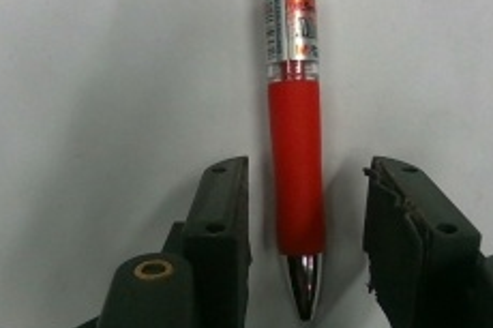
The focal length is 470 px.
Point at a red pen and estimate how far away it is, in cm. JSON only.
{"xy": [292, 48], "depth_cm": 10.1}
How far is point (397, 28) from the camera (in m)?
0.110
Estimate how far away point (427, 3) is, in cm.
11.0
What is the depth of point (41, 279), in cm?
11.7
